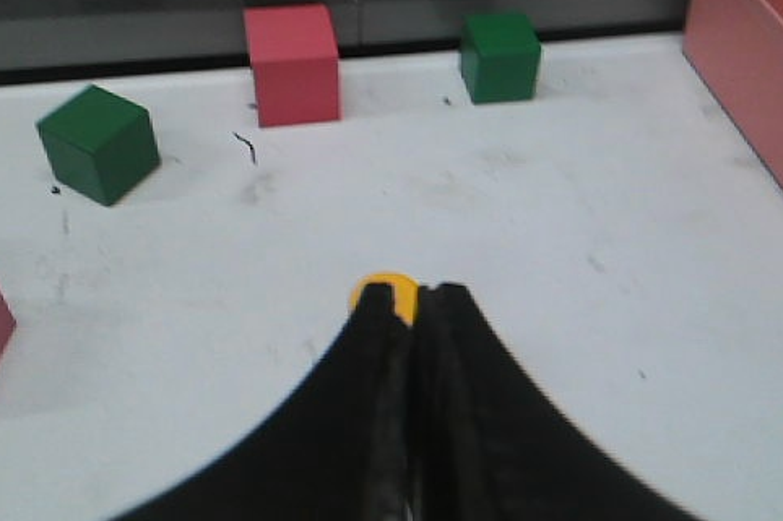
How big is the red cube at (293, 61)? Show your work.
Physical span ~ 8.2 cm
Opposite edges: (288, 7), (299, 121)
Span in the image = sqrt((299 - 288)**2 + (121 - 7)**2) = 115 px
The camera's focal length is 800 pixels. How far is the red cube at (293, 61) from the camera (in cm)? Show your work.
Depth = focal length * physical span / span in the image = 800 * 8.2 / 115 = 57.0 cm
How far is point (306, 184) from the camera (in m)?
0.536
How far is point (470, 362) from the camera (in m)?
0.096
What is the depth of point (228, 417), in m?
0.412
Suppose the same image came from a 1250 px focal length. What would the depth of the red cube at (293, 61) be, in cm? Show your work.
Depth = focal length * physical span / span in the image = 1250 * 8.2 / 115 = 89.1 cm
